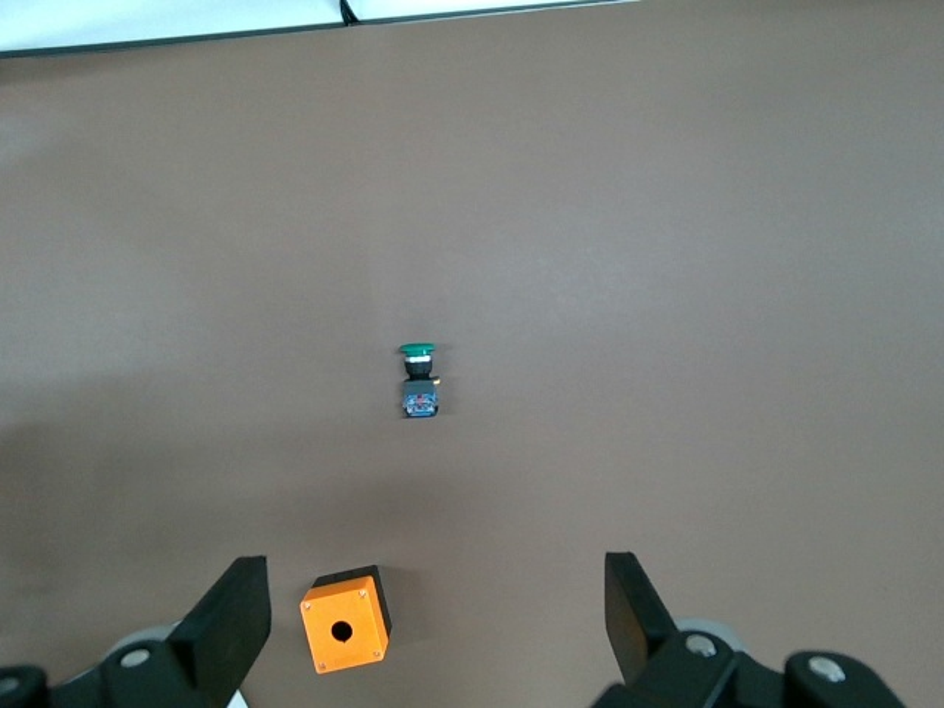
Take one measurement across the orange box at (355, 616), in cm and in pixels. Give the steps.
Physical span ≈ 8.4 cm
Edges: (306, 628), (386, 610)
Span in pixels = √((386 − 306)² + (628 − 610)²) = 82 px
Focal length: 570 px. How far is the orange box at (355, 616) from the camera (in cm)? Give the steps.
Depth = focal length × physical span / span in pixels = 570 × 8.4 / 82 = 58.4 cm
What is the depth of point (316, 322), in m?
0.64
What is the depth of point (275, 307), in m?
0.64
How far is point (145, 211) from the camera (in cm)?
63.1
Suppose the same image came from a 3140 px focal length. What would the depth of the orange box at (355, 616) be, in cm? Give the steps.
Depth = focal length × physical span / span in pixels = 3140 × 8.4 / 82 = 321.7 cm
